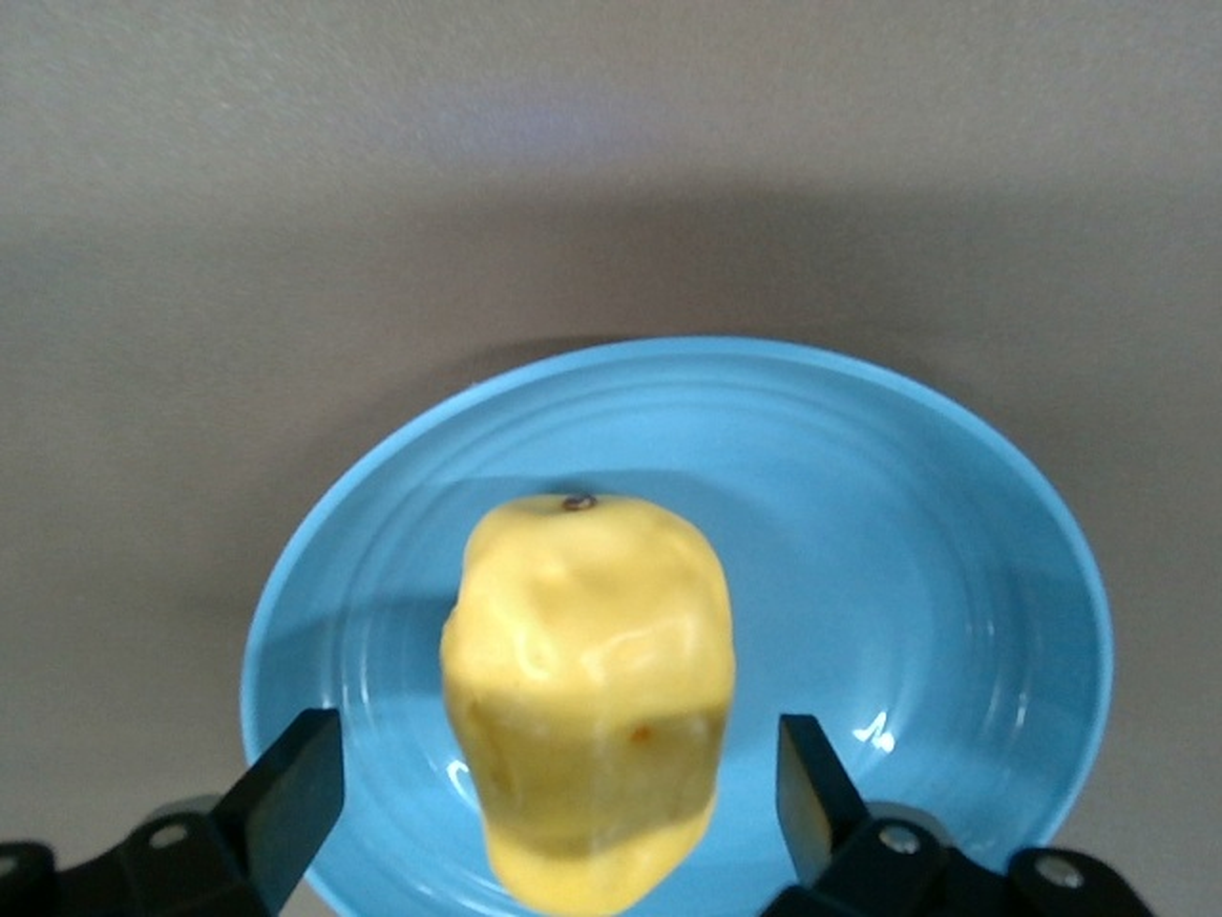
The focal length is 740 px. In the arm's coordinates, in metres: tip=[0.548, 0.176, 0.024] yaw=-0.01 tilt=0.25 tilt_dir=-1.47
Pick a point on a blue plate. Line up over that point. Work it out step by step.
Blue plate: at (913, 577)
Going straight down, the gripper lands at: (567, 730)
Error right in the image ≈ 0.084 m
Error up in the image ≈ 0.024 m
Image right, in the arm's axes = (cos(yaw), sin(yaw)) = (cos(-0.01), sin(-0.01)) = (1.000, -0.010)
Image up, in the arm's axes = (-sin(yaw), cos(yaw)) = (0.010, 1.000)
Move = error right * image right + error up * image up = 0.084 * (1.000, -0.010) + 0.024 * (0.010, 1.000) = (0.084, 0.023) m
Target = tip + move = (0.548, 0.176) + (0.084, 0.023) = (0.632, 0.199) m
Distance to move = sqrt(0.084^2 + 0.023^2) = 0.087 m
Lined up to begin with (within 0.02 m)? 0.087 >= 0.02, so no
